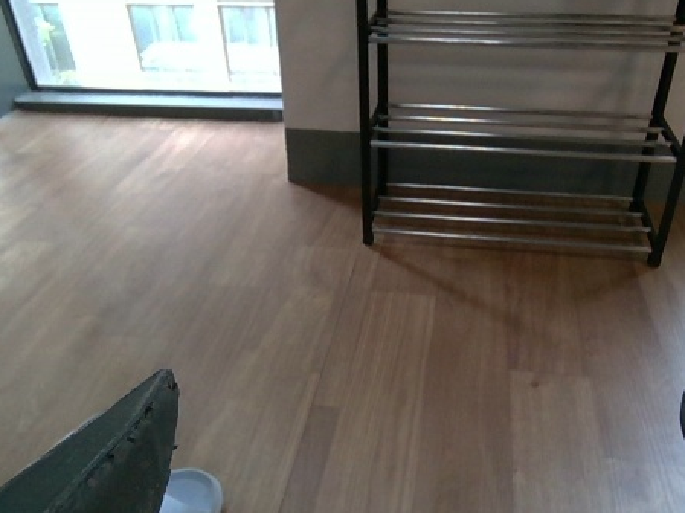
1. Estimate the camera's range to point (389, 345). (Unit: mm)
Around 855 mm
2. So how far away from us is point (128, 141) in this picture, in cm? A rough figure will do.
Around 154 cm
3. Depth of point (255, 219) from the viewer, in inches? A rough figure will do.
Around 47 in
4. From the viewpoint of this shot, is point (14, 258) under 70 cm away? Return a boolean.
False
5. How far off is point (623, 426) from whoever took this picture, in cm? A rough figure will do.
Around 71 cm
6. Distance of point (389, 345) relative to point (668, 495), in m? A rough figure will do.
Around 0.39 m
